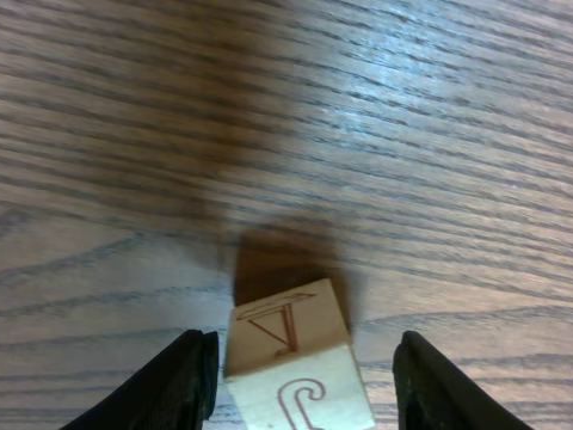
- the cream cube located at <296, 351> depth: 9.1 cm
- the spot at pixel <486, 36> camera distance: 9.5 cm
- depth of the spot at pixel <153, 37>: 9.3 cm
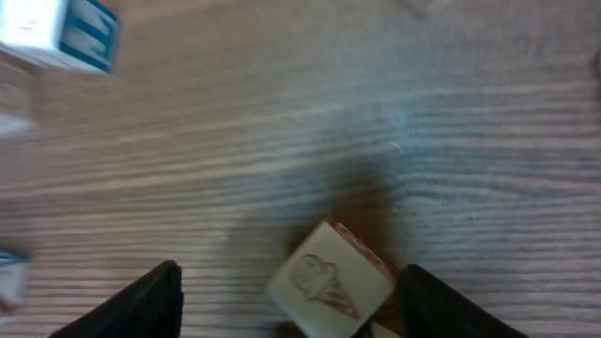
- the table located at <281, 122> depth: 13.3 cm
- the blurred blue-faced cube located at <72, 34> camera distance: 13.5 cm
- depth of the single cream cube located at <328, 281>: 9.3 cm
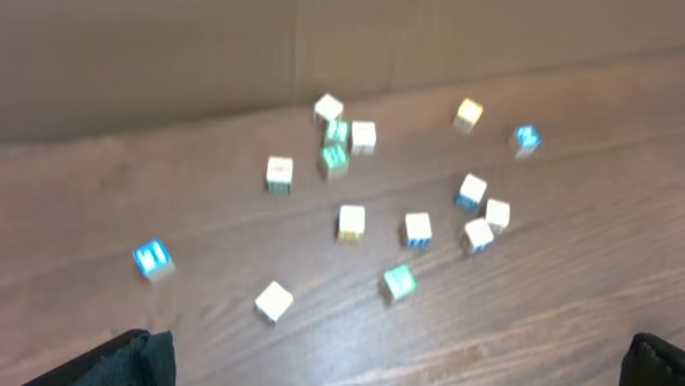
- the spot at pixel <212, 128> depth: 64.0 cm
- the spot at pixel <681, 376> camera distance: 7.0 cm
- depth of the spot at pixel <455, 371>: 51.5 cm
